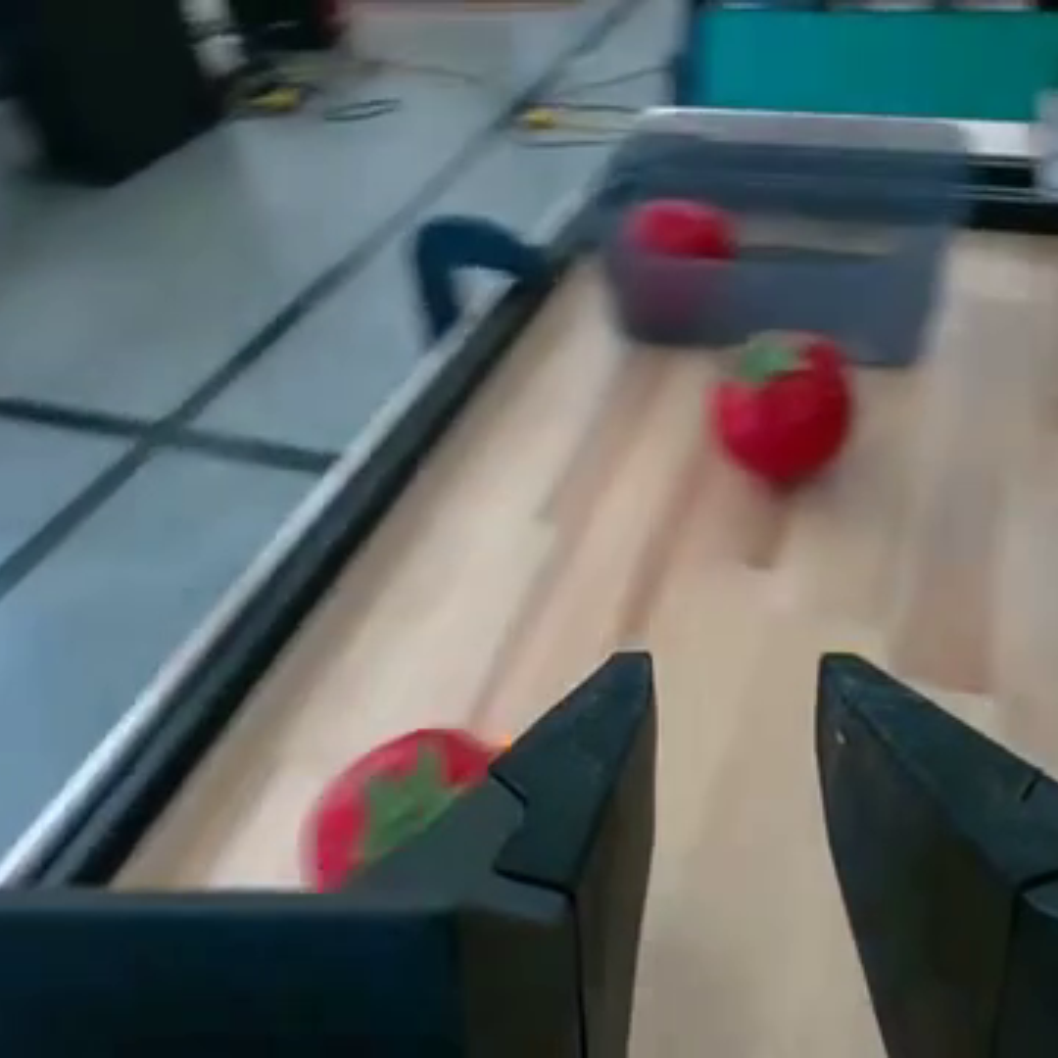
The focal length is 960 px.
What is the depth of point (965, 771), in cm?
7.5
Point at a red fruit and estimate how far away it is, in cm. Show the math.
Location: (780, 398)
Endpoints: (781, 336), (781, 486)
Size in the image = 486 - 336 = 150 px
Physical size: about 6.6 cm
Depth = focal length * physical size / size in the image = 960 * 6.6 / 150 = 42.2 cm
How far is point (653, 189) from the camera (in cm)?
62.7
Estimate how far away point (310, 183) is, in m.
3.064
